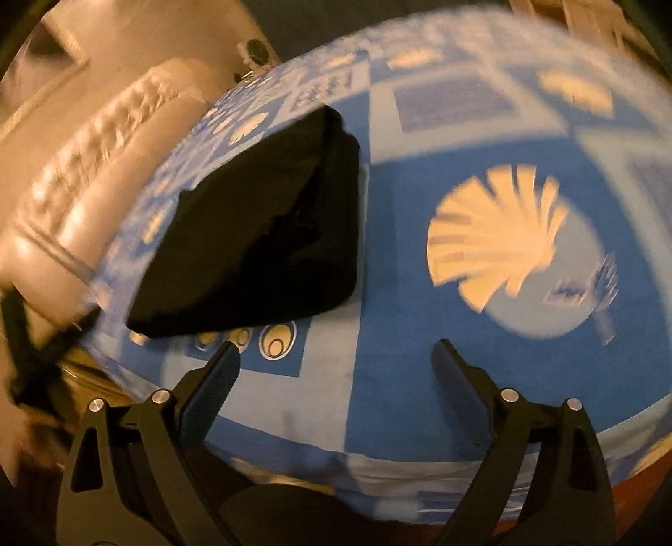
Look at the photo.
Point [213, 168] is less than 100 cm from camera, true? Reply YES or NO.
YES
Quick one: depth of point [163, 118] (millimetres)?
It's 1027 mm away.
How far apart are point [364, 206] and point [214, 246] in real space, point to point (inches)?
roughly 5.3 in
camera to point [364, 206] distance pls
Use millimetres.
About 220 mm from the camera.
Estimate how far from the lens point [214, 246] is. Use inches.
Looks like 7.9 in.
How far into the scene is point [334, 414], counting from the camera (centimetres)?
Estimated at 13.9 cm.
